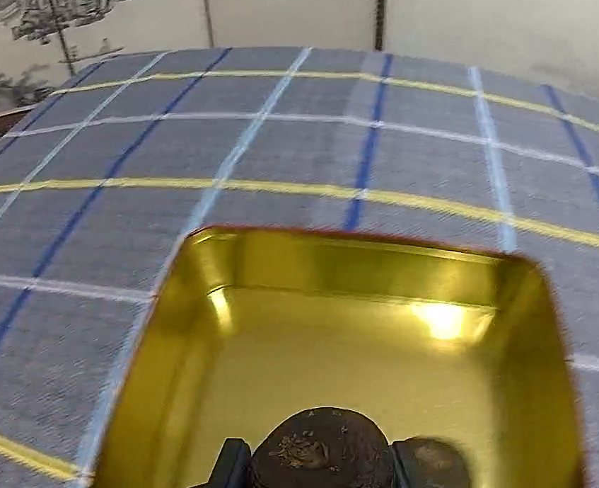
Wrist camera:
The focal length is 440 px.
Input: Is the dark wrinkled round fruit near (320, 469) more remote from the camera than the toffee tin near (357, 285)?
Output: nope
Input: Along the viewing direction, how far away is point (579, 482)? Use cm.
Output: 11.5 cm
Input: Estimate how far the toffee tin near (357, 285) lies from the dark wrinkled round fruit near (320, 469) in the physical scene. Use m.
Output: 0.139 m
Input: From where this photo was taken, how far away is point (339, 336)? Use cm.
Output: 21.5 cm
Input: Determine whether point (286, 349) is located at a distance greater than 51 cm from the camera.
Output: nope
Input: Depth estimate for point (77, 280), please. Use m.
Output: 0.258 m
